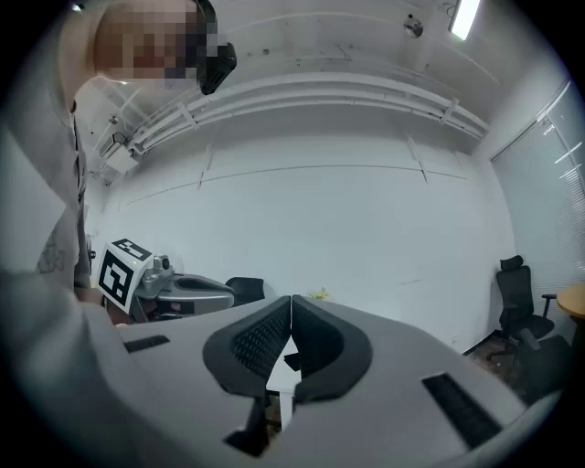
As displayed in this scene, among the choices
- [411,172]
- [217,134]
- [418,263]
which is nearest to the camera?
[418,263]

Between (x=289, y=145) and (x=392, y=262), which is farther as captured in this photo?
(x=289, y=145)

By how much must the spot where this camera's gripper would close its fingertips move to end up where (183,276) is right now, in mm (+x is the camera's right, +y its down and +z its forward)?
(-178, 23, 83)

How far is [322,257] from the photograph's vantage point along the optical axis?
1.023 metres

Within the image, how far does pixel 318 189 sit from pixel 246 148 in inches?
37.90

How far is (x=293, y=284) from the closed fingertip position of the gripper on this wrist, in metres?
0.958

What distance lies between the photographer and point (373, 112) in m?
1.356

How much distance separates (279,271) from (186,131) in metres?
2.714

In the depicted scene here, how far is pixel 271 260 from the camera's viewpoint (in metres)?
1.060

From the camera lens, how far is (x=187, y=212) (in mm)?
1264

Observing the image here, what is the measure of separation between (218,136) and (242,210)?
1.244m

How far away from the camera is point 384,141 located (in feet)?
4.027

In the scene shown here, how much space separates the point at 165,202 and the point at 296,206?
5.423 ft

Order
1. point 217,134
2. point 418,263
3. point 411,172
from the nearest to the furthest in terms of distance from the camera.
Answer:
point 418,263 < point 411,172 < point 217,134

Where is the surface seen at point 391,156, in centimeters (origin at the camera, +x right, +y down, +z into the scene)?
(102.6, -78.5, 117.2)

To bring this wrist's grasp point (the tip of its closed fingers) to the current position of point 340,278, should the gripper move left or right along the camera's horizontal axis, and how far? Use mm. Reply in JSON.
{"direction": "right", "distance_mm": 354}

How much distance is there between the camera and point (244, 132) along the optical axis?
1.445 metres

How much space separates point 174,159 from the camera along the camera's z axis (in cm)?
152.9

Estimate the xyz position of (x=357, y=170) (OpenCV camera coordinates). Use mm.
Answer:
(596, -569, 1164)

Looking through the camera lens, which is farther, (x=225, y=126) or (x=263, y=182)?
(x=225, y=126)

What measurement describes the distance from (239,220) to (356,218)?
98.3cm

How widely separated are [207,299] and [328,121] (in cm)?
192.4

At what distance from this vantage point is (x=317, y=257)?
40.43 inches

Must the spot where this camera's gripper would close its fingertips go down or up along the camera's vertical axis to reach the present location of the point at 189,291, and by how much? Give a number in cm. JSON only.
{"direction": "down", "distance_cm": 2.9}

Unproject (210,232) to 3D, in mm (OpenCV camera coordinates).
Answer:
(-776, 12, 1175)

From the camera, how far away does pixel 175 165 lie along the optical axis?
1.486 metres
